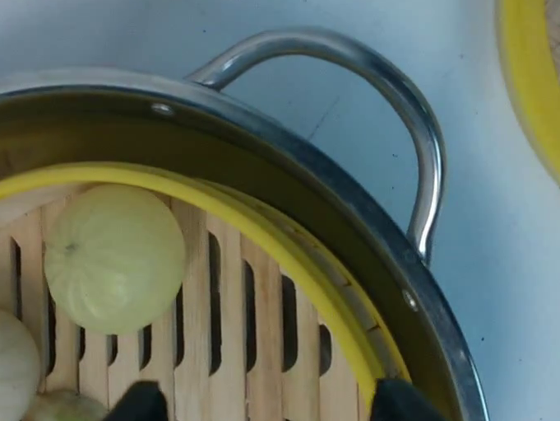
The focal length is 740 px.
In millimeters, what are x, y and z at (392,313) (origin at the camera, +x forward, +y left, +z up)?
(244, -37, -34)

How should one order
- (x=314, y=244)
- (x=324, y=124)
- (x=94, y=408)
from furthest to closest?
(x=324, y=124)
(x=94, y=408)
(x=314, y=244)

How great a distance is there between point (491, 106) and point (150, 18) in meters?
0.149

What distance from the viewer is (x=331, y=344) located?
0.836 ft

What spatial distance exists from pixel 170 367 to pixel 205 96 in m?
0.100

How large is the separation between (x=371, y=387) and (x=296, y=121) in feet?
0.428

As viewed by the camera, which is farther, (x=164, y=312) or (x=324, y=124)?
(x=324, y=124)

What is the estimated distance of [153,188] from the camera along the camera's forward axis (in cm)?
24.6

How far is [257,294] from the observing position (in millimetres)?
265

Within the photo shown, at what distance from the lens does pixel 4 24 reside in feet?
1.101

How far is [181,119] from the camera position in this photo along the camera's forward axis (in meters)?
0.252

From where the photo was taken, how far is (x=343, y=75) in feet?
1.028

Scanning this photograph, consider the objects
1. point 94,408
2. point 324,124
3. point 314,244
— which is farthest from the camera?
point 324,124

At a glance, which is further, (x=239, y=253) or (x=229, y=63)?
(x=229, y=63)

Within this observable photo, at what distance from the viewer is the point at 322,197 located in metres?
0.244

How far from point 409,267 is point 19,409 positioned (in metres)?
0.149

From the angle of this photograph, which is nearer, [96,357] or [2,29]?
[96,357]

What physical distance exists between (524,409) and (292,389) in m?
0.102

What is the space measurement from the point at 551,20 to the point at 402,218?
0.092 meters

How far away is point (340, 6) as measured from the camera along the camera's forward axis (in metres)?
0.314

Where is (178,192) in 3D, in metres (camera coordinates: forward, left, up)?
(0.242, 0.033, 0.006)

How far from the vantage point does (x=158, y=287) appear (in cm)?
25.3

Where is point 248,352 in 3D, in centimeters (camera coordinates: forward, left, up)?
(26.8, 1.1, -5.2)
